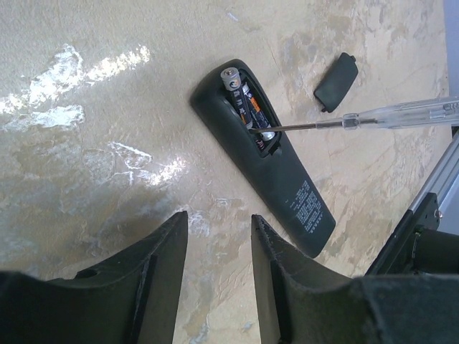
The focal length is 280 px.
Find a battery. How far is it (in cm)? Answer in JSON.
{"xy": [230, 75], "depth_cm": 16.0}
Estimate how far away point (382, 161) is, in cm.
35.0
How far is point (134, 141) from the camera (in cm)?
15.7
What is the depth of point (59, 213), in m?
0.138
